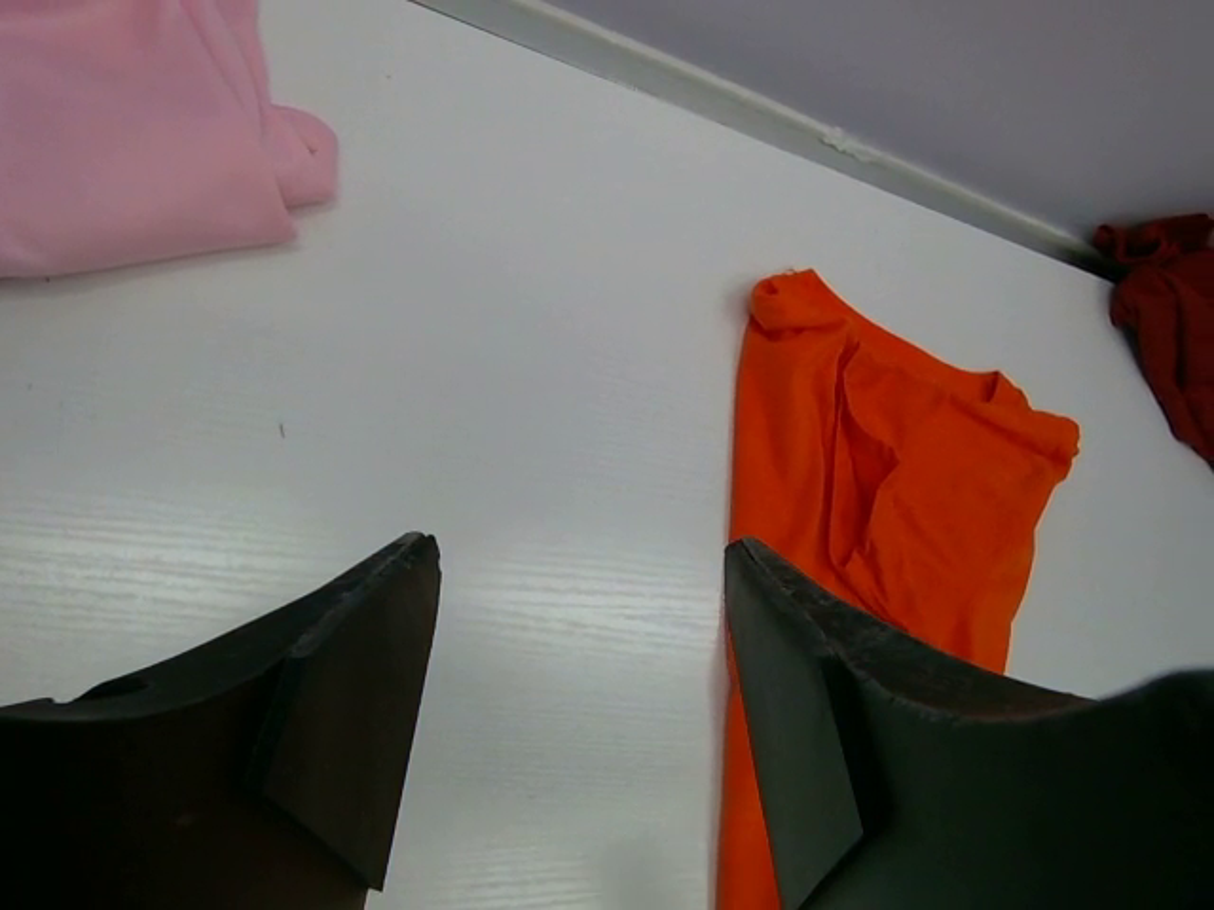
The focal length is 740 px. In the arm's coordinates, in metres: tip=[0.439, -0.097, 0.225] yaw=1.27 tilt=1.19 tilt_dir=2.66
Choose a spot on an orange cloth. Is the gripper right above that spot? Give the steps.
Orange cloth: at (896, 473)
Where the gripper would land: (409, 612)
Offset right in the picture ≈ 0.275 m
Offset up in the picture ≈ 0.088 m
Picture right, in the arm's axes = (cos(yaw), sin(yaw)) = (cos(1.27), sin(1.27)) = (0.296, 0.955)
Picture up, in the arm's axes = (-sin(yaw), cos(yaw)) = (-0.955, 0.296)
Move = offset right · picture right + offset up · picture up = 0.275 · (0.296, 0.955) + 0.088 · (-0.955, 0.296) = (-0.003, 0.289) m
New position = tip + move = (0.439, -0.097) + (-0.003, 0.289) = (0.436, 0.192) m
Length of the move = √((-0.003)² + 0.289²) = 0.289 m
Lined up (within 0.02 m)? 0.289 ≥ 0.02, so no
